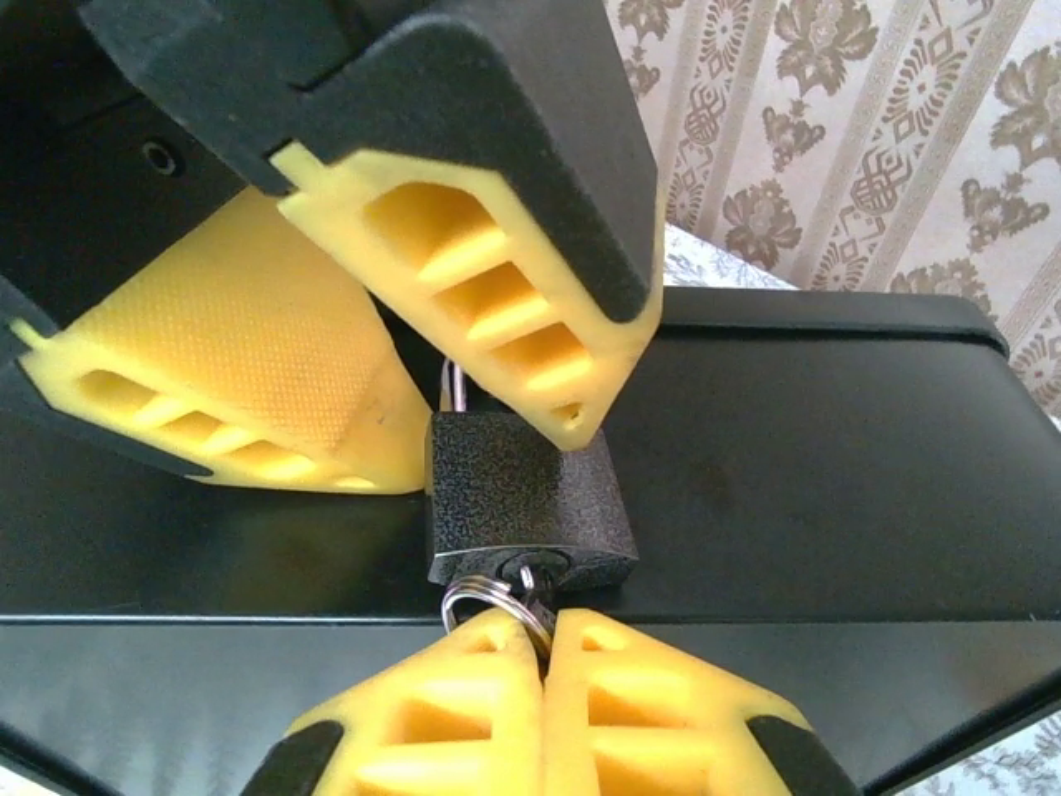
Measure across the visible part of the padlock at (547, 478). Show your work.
Physical span ~ 3.1 cm
Edge pixels: (427, 473), (618, 481)
Span in pixels = sqrt((618 - 427)**2 + (481 - 473)**2) = 191 px
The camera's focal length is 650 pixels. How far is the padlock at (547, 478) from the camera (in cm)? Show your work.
Distance from the camera = focal length * physical span / span in pixels = 650 * 3.1 / 191 = 10.5 cm
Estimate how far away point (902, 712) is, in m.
0.135
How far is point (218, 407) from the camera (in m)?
0.088
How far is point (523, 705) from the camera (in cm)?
6.6
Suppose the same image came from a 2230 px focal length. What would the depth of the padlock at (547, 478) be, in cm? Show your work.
Distance from the camera = focal length * physical span / span in pixels = 2230 * 3.1 / 191 = 36.2 cm
